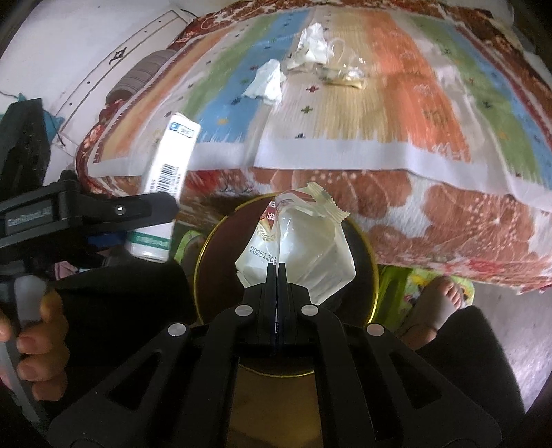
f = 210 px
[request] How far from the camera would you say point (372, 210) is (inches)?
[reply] 9.4 inches from the camera.
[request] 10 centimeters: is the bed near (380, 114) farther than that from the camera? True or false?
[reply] True
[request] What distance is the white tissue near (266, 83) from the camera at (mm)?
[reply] 297 millimeters from the camera.
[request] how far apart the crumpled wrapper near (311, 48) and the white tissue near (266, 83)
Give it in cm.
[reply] approx 10.3 centimeters
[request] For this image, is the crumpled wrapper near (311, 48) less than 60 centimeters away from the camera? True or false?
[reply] True
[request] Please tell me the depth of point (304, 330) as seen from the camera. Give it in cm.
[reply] About 7.0 centimeters from the camera.
